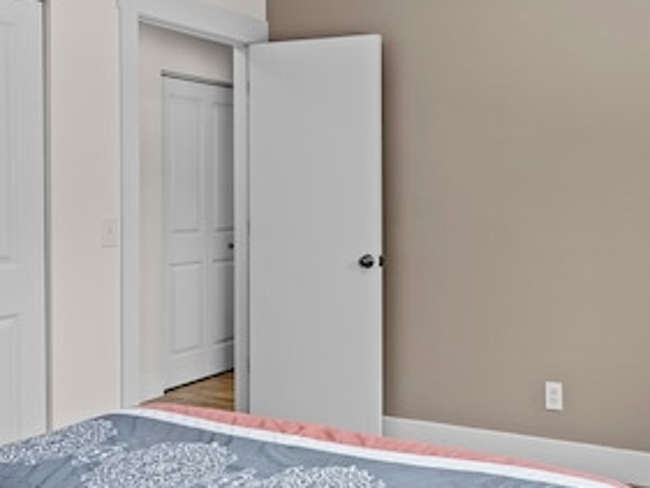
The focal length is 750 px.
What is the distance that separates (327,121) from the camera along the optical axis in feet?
12.4

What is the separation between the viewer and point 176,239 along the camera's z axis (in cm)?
520

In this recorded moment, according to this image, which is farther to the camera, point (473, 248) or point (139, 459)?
point (473, 248)

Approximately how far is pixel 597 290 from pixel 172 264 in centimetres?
293

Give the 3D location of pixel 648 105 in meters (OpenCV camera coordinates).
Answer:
(1.38, -0.59, 3.01)

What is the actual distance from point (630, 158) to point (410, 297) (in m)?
1.28

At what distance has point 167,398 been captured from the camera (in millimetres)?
5017

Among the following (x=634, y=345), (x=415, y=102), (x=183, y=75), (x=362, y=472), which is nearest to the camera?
(x=362, y=472)

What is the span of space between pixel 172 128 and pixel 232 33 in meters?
1.30

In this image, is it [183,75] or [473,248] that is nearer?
[473,248]

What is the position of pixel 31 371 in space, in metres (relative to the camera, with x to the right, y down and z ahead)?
(-1.09, 0.48, 3.20)

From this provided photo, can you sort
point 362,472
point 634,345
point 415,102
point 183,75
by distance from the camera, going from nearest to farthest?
point 362,472 < point 634,345 < point 415,102 < point 183,75

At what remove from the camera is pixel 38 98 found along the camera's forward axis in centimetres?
317

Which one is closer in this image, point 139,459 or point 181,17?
point 139,459

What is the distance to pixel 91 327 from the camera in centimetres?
337

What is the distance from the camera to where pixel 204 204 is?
212 inches

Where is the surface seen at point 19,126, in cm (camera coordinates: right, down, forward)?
(-112, -45, 311)

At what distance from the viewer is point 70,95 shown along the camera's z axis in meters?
3.25

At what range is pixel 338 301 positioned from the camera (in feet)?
12.5

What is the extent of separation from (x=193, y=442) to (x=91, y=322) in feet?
5.02

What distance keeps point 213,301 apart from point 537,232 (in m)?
2.77

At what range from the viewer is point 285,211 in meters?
3.97

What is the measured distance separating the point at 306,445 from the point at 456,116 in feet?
6.81
